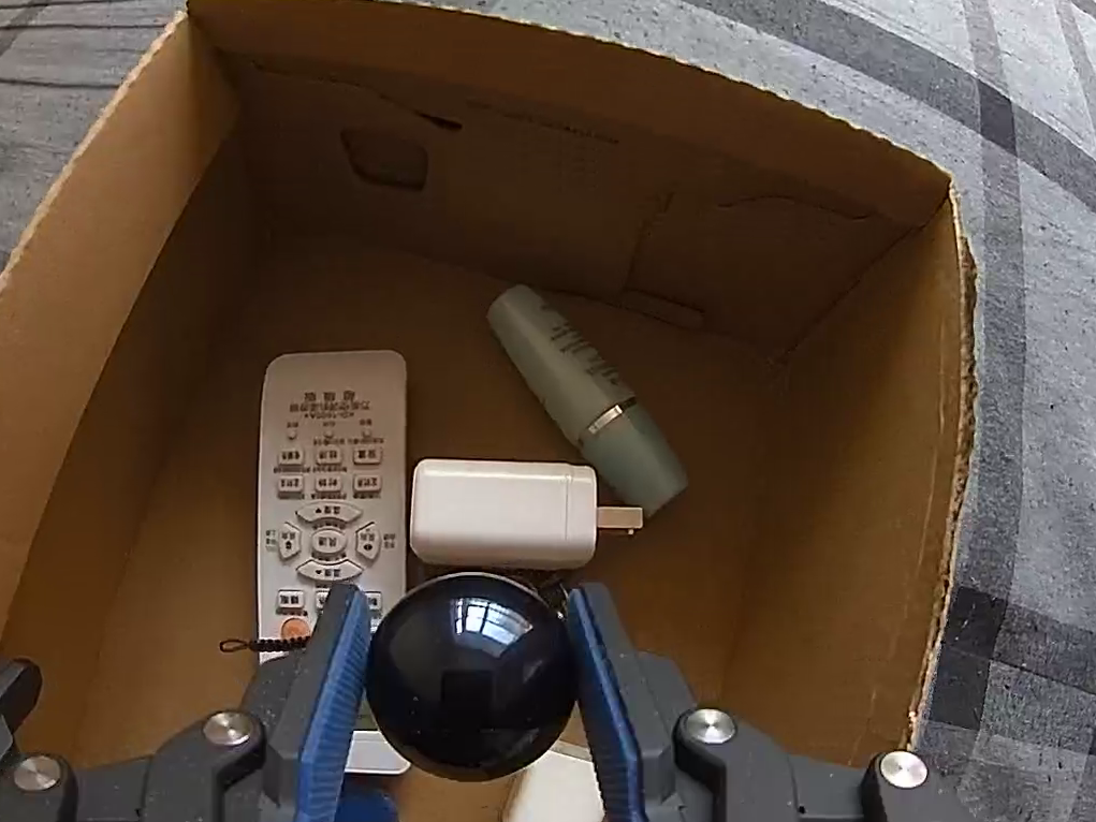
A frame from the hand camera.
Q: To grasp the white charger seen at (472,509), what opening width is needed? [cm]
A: That'd be about 2.9 cm.
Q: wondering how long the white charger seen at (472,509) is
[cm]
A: around 6.7 cm
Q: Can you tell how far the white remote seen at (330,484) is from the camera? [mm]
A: Its depth is about 197 mm.
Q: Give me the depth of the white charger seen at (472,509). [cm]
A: Roughly 17.5 cm from the viewpoint.
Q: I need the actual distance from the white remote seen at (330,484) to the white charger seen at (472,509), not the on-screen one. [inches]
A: About 1.9 in, straight-line.
